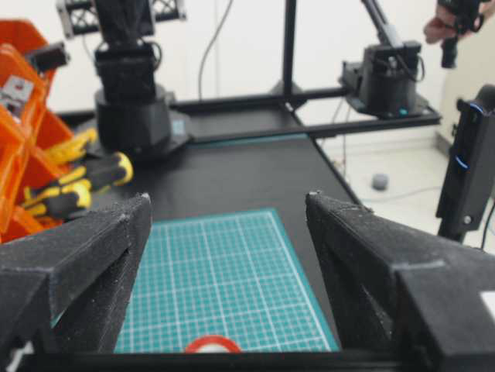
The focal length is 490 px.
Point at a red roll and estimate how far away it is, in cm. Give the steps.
Pixel: (209, 342)
Edge pixels: (189, 344), (237, 344)
Apparent span = 237 - 189 = 48 px
Actual span ≈ 4.7 cm
Distance from the camera = focal length · actual span / apparent span = 490 · 4.7 / 48 = 48.0 cm
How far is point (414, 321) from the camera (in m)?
0.090
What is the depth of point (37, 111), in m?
0.426
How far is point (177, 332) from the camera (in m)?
0.520
